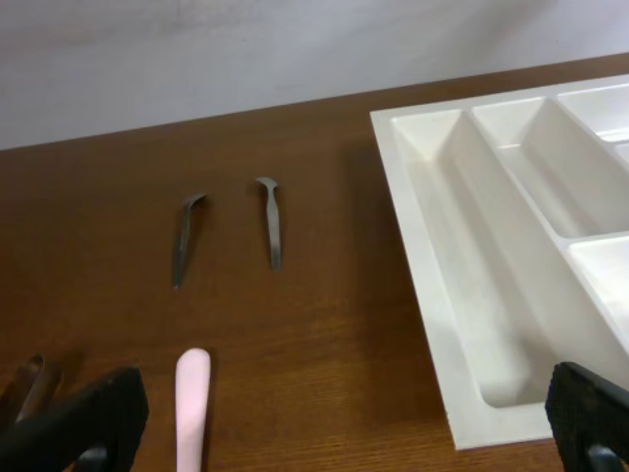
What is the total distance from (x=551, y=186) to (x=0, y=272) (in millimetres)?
505

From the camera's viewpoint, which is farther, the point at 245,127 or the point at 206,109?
the point at 206,109

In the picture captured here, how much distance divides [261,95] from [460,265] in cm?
39.2

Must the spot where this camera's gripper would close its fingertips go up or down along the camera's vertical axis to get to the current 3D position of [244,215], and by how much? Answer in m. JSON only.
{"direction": "up", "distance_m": 0.053}

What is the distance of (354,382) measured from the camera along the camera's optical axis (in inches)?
10.17

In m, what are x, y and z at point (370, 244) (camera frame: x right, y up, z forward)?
(0.046, -0.007, 0.349)

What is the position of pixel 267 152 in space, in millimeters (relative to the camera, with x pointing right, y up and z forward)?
(-52, 96, 497)

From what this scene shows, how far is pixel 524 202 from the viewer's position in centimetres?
28.0

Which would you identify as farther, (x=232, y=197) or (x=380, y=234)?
(x=232, y=197)

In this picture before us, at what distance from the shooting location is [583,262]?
24.7 centimetres

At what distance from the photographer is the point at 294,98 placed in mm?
594

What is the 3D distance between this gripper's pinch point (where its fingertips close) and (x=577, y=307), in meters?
0.187

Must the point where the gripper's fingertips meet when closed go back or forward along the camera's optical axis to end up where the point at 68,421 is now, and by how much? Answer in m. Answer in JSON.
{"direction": "back", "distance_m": 0.021}

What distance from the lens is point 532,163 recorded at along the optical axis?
0.396 metres

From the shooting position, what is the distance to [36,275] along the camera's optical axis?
0.395 m

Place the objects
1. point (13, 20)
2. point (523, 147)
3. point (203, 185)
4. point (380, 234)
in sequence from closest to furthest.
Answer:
point (380, 234) < point (523, 147) < point (203, 185) < point (13, 20)

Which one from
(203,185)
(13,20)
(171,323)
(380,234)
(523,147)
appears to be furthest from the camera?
(13,20)

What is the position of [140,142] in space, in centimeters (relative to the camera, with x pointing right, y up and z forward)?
(-22.5, 12.2, 57.4)

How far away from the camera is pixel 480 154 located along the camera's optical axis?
0.364 meters

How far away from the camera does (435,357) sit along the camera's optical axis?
0.197m

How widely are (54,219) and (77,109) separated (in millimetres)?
207

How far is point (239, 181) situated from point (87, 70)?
0.915ft

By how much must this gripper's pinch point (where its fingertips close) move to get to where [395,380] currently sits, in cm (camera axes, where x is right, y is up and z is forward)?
(4.2, -5.4, 15.9)

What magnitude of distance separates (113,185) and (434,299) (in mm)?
409

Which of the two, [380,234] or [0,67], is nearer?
[380,234]

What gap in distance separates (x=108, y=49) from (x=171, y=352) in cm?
42.7

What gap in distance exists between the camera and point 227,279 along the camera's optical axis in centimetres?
34.6
